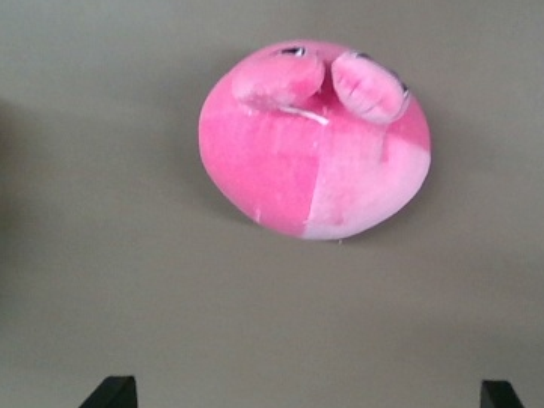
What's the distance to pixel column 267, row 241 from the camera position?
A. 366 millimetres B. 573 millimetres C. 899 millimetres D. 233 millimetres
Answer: B
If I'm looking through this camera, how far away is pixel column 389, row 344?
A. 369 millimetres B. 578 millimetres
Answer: B
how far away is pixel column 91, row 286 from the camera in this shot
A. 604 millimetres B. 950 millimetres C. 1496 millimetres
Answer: A
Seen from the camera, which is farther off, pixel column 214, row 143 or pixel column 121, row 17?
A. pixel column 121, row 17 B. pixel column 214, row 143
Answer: A
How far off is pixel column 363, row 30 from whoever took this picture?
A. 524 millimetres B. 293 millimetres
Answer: A
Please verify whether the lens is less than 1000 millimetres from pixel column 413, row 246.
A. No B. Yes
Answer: B
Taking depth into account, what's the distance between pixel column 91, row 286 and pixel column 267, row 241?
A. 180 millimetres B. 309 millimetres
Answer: A
